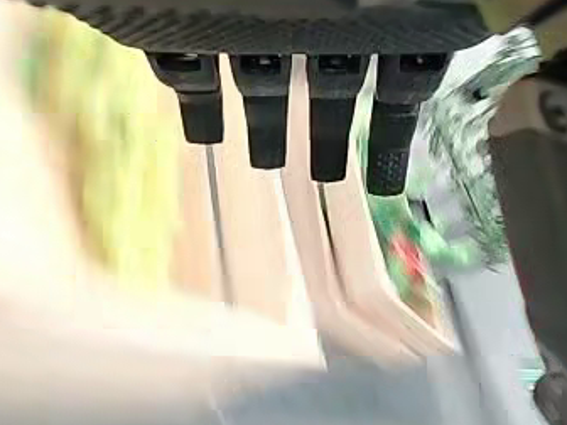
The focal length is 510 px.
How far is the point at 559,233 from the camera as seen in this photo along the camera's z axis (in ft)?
0.24

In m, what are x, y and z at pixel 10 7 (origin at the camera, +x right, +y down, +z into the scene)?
(-0.193, -0.146, 0.370)

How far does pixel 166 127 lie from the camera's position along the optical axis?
0.44 metres

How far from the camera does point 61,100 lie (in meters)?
0.38

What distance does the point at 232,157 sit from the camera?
44.9 centimetres

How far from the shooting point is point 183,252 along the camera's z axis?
0.43m

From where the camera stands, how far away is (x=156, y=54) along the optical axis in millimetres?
109

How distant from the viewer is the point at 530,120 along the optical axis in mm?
70

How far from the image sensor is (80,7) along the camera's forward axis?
6.5 cm

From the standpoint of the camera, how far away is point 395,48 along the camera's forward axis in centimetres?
7.7

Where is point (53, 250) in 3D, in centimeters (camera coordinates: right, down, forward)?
(-15.3, 2.5, 34.7)

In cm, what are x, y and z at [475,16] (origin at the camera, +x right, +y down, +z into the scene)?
(2.5, -2.5, 6.5)
